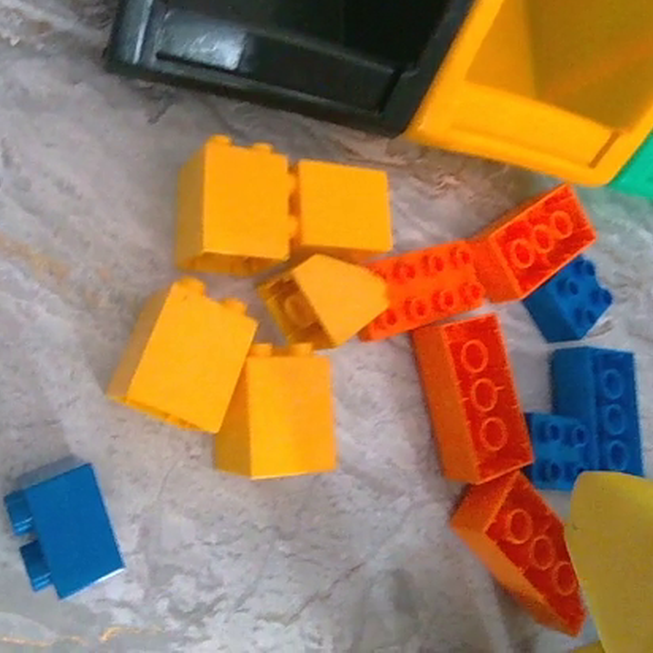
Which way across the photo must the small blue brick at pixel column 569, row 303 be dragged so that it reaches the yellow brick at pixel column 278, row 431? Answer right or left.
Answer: Left.
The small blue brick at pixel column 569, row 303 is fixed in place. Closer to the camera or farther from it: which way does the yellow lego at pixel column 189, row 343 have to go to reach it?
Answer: Farther.
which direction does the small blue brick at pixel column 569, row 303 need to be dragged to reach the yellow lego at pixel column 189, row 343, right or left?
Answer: Left.
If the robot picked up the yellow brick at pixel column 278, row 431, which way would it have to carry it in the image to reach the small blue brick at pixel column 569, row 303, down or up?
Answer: Up.
